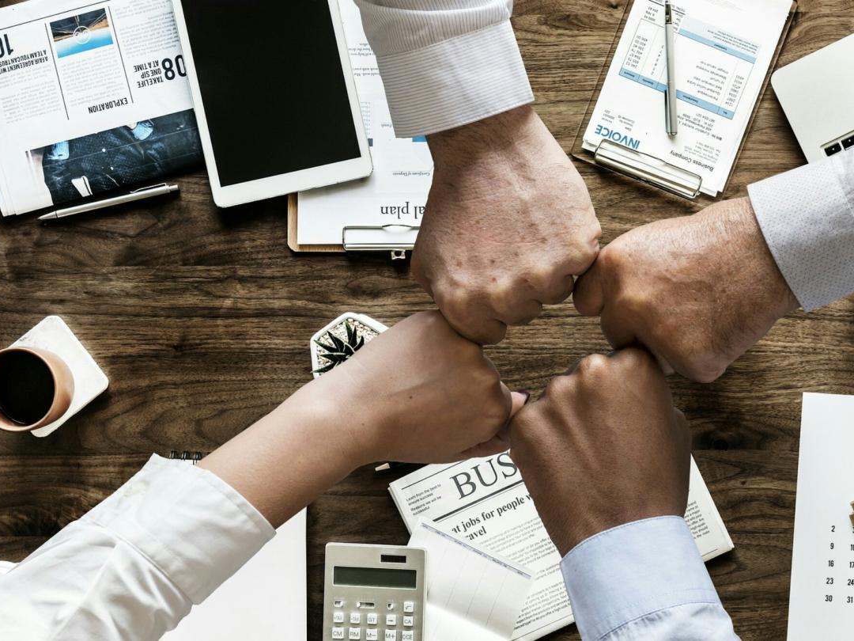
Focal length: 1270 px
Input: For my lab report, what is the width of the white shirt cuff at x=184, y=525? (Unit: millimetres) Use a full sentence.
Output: The true width of the white shirt cuff at x=184, y=525 is 125 mm.
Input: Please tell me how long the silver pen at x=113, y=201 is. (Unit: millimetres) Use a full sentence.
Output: The object referred to as the silver pen at x=113, y=201 is roughly 142 mm long.
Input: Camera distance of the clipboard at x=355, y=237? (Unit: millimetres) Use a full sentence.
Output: Seen from the camera, the clipboard at x=355, y=237 lies at a depth of 1240 mm.
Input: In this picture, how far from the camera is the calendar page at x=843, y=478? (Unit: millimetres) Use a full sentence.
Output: The calendar page at x=843, y=478 has a depth from the camera of 1221 mm.
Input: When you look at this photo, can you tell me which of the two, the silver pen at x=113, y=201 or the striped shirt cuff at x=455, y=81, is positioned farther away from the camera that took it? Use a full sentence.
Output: Measured from the camera, the farther of the silver pen at x=113, y=201 and the striped shirt cuff at x=455, y=81 is the silver pen.
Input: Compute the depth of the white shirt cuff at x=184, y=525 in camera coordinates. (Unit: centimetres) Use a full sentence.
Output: The z-distance from the camera to the white shirt cuff at x=184, y=525 is 103.5 cm.
